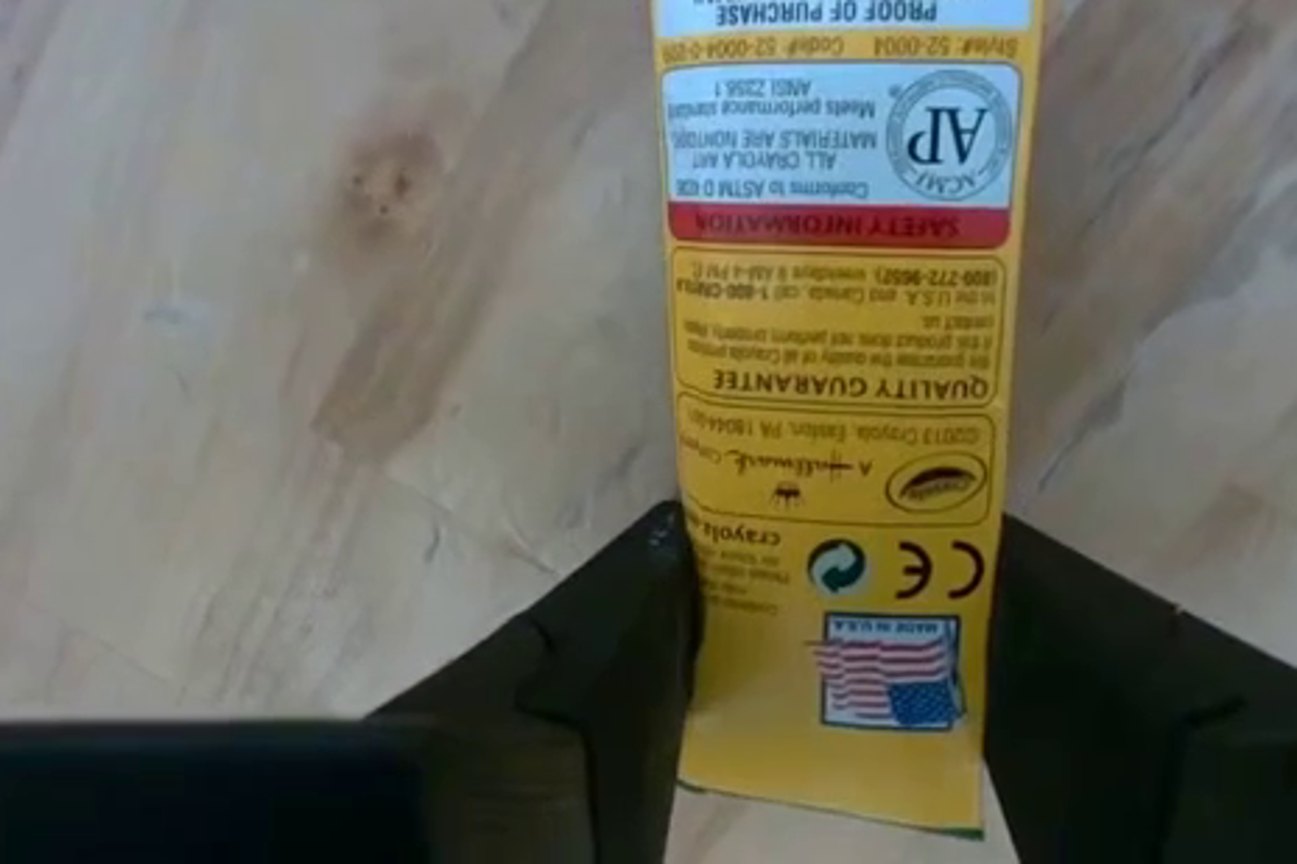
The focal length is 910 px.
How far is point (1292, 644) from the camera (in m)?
0.11
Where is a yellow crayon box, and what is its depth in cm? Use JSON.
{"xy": [839, 303], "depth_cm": 8.1}
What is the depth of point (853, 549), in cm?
8.7
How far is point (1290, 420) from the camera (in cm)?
10.4
